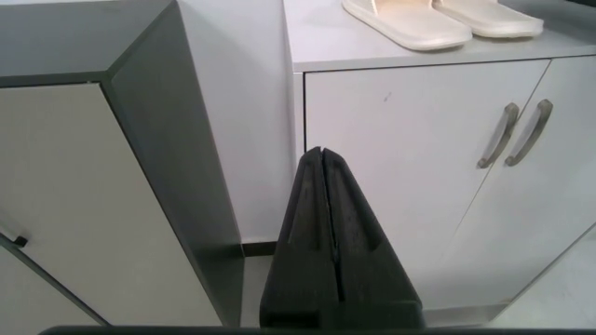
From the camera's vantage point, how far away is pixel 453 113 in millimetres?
323

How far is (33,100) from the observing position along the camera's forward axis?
29.5cm

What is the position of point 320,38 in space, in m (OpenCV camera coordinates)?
(0.024, -0.133, 0.305)

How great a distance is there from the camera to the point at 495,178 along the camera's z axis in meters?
0.396

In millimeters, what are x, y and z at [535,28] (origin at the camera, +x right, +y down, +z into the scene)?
(222, -133, 281)

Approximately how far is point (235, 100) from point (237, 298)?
518 millimetres

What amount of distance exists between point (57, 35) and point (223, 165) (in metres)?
0.396

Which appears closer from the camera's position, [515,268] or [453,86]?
[453,86]

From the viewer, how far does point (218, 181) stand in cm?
67.6

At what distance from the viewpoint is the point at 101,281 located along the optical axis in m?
0.515

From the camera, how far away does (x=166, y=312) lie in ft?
1.987

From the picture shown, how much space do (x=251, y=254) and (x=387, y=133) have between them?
2.312 ft

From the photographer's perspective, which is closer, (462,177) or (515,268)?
(462,177)

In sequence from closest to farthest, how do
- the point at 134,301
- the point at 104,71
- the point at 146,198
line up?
the point at 104,71, the point at 146,198, the point at 134,301

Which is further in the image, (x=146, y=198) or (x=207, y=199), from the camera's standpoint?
(x=207, y=199)

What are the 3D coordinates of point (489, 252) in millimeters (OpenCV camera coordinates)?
(337, 143, 529)

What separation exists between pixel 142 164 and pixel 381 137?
0.277 metres

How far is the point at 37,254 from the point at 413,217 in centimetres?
56.3

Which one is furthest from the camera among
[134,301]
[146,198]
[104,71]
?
[134,301]

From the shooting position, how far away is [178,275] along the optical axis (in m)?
0.518

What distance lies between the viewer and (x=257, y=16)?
0.488m

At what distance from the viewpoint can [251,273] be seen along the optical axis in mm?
899

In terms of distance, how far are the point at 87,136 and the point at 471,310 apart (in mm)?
900
